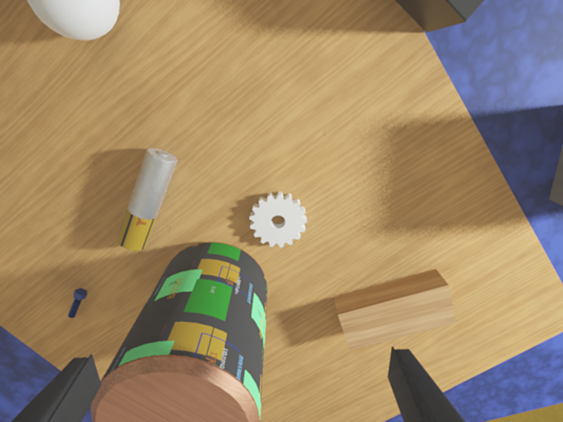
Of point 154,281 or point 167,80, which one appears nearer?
point 167,80

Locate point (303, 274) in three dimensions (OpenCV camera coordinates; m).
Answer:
(0.016, 0.046, 0.249)

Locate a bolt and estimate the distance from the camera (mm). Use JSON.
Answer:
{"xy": [77, 301], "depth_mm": 249}

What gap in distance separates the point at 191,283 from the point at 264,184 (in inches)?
3.03

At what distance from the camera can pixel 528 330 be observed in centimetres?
26.8

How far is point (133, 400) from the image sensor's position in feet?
0.469

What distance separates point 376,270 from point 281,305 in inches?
2.92

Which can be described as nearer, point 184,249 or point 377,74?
point 377,74

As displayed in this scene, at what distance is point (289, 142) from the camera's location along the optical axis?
21.3 cm

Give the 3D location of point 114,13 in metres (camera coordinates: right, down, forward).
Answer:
(-0.082, -0.097, 0.170)

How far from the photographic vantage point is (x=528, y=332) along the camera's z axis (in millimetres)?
269

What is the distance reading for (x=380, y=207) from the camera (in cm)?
23.0

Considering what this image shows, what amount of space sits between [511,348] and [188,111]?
0.301 metres

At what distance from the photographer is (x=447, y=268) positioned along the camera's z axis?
247 mm

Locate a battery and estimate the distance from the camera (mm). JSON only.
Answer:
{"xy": [146, 198], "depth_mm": 207}

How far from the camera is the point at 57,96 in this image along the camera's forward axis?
0.203 m

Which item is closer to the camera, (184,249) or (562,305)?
(184,249)

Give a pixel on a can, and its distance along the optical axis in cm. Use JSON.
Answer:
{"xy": [192, 344], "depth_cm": 14.7}

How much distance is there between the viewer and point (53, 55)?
194mm

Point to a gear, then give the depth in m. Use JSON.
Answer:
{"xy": [274, 209], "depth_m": 0.222}

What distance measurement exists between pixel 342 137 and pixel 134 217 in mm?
137

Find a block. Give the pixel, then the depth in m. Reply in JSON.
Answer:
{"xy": [395, 309], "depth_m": 0.235}
